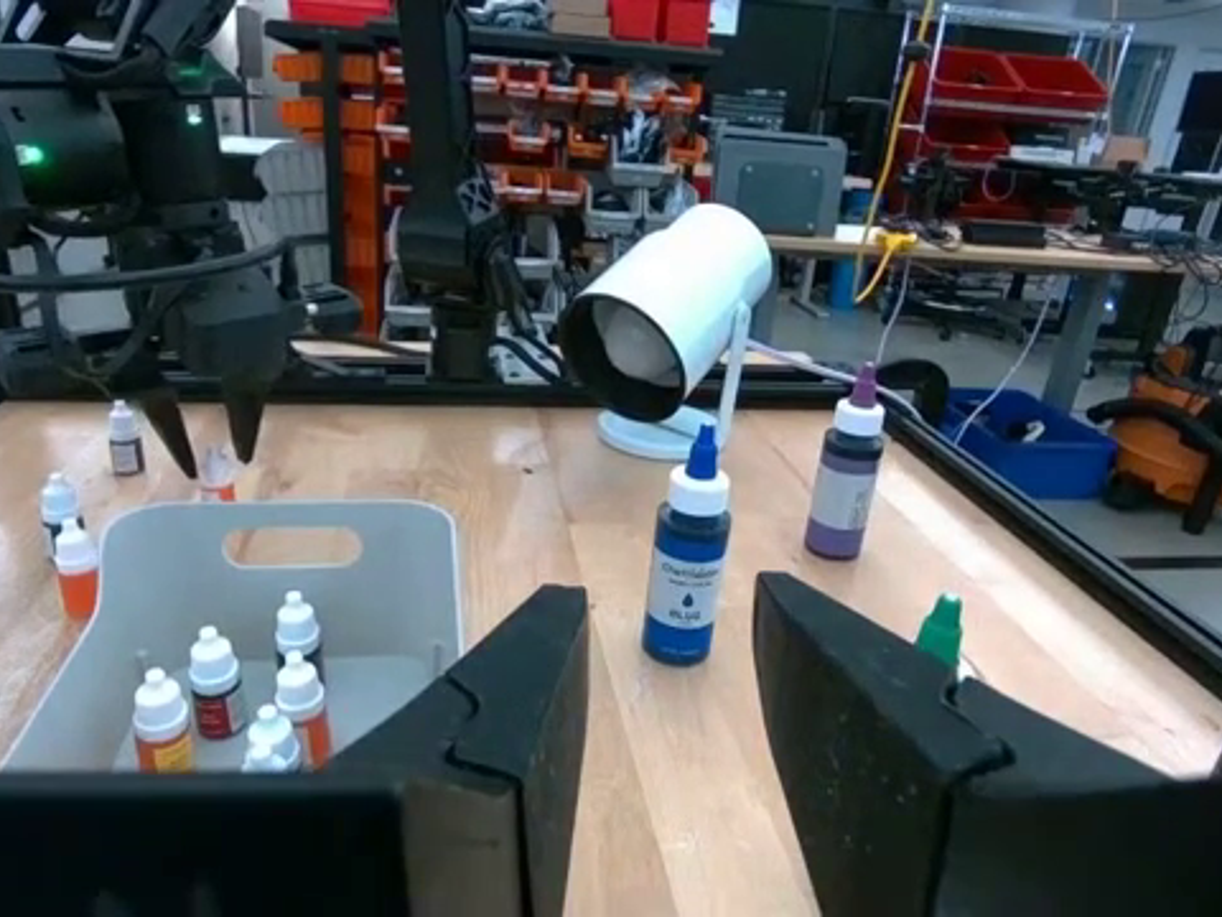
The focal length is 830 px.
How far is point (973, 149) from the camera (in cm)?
345.2
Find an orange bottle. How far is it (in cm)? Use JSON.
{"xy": [75, 548], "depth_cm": 37.3}
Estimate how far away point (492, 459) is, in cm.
57.6
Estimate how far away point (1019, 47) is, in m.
3.626
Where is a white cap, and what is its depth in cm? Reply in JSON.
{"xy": [161, 704], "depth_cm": 28.8}
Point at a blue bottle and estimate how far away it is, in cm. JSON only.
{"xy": [693, 518], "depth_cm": 35.5}
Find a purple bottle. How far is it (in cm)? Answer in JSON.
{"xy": [851, 454], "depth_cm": 45.5}
